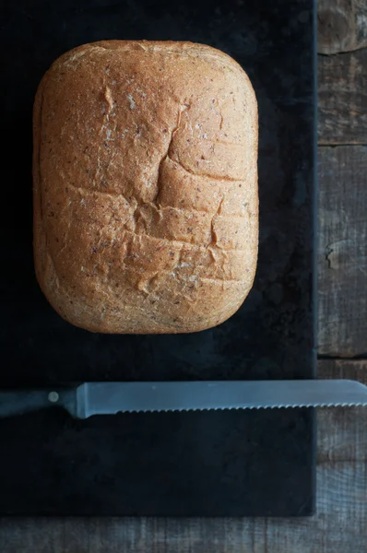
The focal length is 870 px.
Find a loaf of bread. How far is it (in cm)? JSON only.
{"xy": [147, 187], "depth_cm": 53.5}
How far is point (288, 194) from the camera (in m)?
0.641
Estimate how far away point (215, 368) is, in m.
0.649
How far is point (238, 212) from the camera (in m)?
0.549
